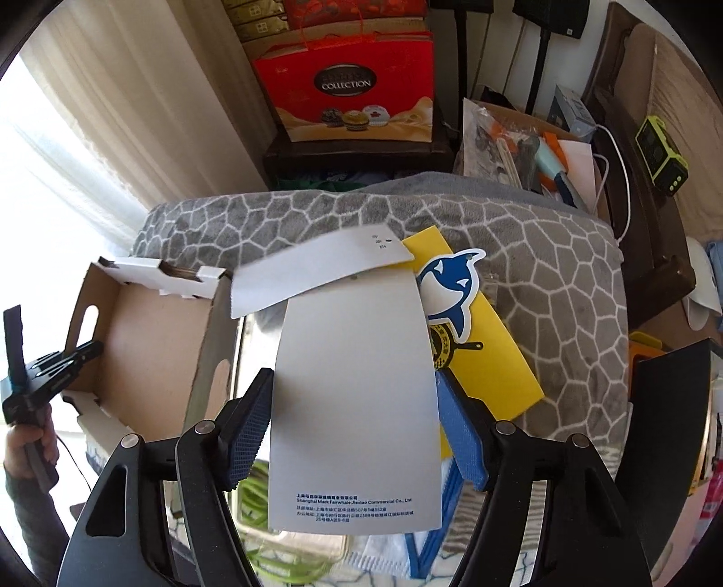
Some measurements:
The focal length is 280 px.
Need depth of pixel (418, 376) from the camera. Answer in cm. Around 11.5cm.
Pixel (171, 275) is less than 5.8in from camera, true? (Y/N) N.
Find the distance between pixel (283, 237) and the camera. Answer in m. Roughly 0.251m from the viewpoint.
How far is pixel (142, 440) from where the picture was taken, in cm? Depth: 6.1cm.
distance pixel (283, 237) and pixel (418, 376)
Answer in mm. ~189mm
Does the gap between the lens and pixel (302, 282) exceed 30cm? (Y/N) N.
